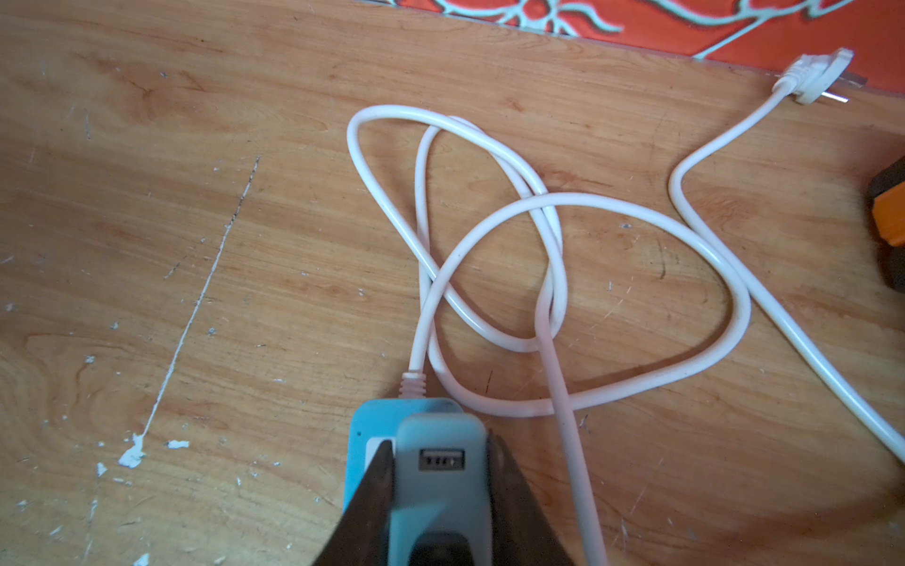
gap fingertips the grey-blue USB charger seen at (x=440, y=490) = 1.2 cm
